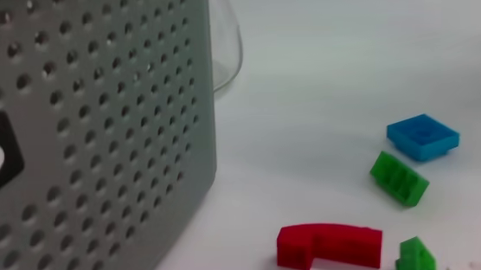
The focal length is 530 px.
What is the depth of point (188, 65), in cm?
25.0
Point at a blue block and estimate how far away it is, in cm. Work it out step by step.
Location: (424, 138)
Edges: (397, 146), (450, 129)
Size in pixels = sqrt((450 - 397)^2 + (146 - 129)^2) = 56 px
Physical size ≈ 3.5 cm
Depth = focal length * physical size / size in pixels = 530 * 3.5 / 56 = 33.1 cm
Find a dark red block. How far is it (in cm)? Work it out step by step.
Location: (347, 244)
Edges: (278, 247), (381, 247)
Size in pixels = 381 - 278 = 103 px
Physical size ≈ 4.7 cm
Depth = focal length * physical size / size in pixels = 530 * 4.7 / 103 = 24.2 cm
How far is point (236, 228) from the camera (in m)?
0.276
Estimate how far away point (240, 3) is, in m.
0.662
